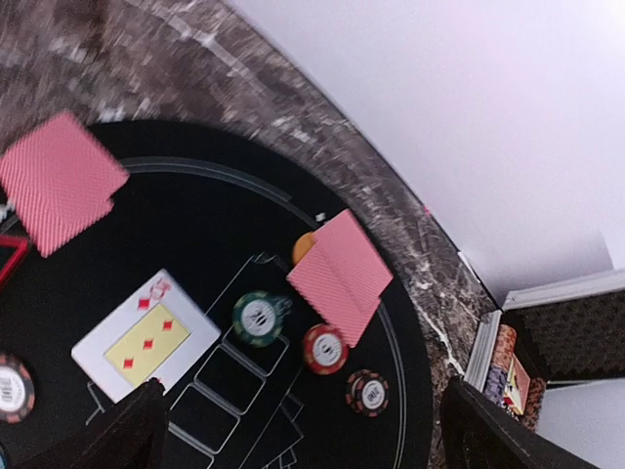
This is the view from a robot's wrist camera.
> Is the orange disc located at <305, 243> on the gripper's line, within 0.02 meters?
Nope.
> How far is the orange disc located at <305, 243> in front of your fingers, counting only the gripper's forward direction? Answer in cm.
20.0 centimeters.
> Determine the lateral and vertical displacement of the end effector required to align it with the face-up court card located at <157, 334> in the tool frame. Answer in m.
Left 0.099 meters / down 0.062 meters.
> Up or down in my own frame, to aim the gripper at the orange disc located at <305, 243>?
Down.
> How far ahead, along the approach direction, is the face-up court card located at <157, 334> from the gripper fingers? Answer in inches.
3.7 inches.
